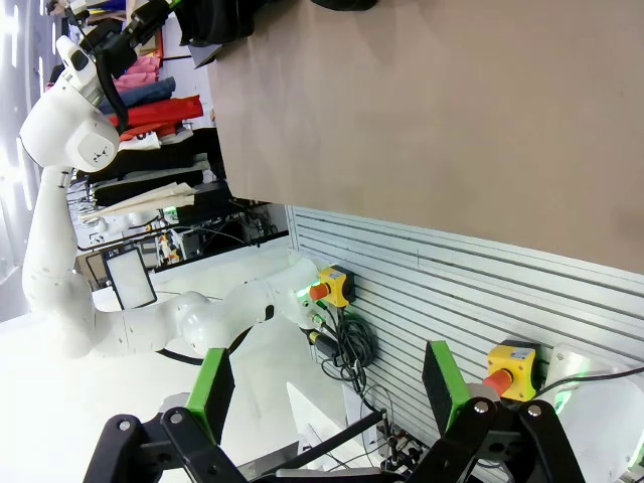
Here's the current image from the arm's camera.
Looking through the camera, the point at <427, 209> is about 0.443 metres away.
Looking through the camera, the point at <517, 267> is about 0.490 metres away.
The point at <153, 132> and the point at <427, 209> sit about 1.840 metres from each other.
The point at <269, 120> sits 0.721 metres from the camera.
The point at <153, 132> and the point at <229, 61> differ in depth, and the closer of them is the point at <229, 61>.
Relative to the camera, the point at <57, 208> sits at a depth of 0.508 metres.
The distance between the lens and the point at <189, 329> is 0.810 metres.
